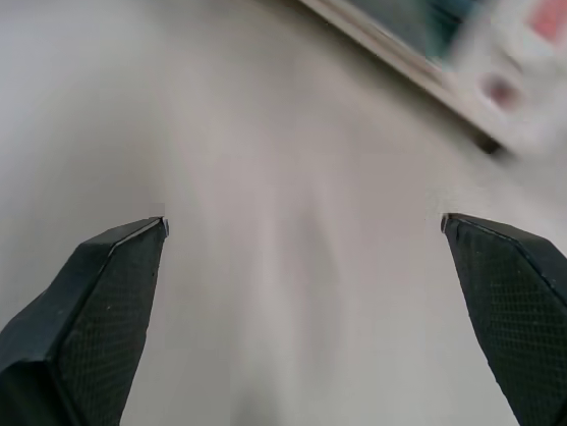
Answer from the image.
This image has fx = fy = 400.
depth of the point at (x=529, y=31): 21.5 centimeters.
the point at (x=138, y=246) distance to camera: 8.5 centimeters.
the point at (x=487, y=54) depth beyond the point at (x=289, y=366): 8.8 centimeters.
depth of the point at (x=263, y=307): 16.3 centimeters.
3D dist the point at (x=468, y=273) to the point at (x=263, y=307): 9.0 centimeters.
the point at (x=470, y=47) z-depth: 24.2 centimeters.
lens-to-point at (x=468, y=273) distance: 9.2 centimeters.
